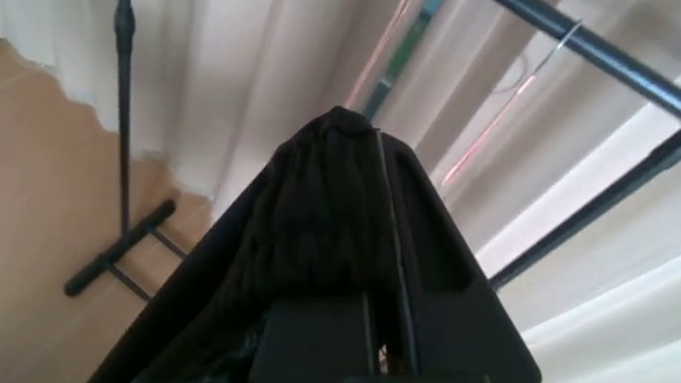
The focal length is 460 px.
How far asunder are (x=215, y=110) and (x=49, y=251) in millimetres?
632

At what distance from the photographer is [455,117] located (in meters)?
0.859

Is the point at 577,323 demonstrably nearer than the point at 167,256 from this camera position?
Yes

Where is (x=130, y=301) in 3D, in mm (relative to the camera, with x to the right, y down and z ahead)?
(-595, 308, 1313)

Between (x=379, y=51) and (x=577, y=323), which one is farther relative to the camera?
(x=577, y=323)

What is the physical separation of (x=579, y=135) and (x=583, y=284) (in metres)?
0.331

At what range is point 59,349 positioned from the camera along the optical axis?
1.187m

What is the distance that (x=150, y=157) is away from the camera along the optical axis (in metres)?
1.598

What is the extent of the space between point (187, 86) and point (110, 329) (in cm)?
68.7

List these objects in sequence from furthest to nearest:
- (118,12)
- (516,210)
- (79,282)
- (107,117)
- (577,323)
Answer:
1. (107,117)
2. (79,282)
3. (577,323)
4. (516,210)
5. (118,12)

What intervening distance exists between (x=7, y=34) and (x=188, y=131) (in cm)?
88.1

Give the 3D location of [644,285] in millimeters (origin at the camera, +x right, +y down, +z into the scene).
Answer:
(552, 170, 864)

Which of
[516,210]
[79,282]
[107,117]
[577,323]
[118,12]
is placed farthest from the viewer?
[107,117]

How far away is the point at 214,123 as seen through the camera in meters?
1.296

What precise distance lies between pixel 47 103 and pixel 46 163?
268 millimetres

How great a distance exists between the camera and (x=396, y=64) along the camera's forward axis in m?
0.824

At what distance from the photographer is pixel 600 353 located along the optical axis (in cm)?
102.1

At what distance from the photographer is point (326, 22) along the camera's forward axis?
0.904 meters

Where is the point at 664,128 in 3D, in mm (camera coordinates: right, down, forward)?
(468, -91, 676)

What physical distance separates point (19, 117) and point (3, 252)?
511 millimetres

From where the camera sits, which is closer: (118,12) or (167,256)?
(118,12)

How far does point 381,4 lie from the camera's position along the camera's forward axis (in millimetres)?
804

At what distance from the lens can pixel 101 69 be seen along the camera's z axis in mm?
1421
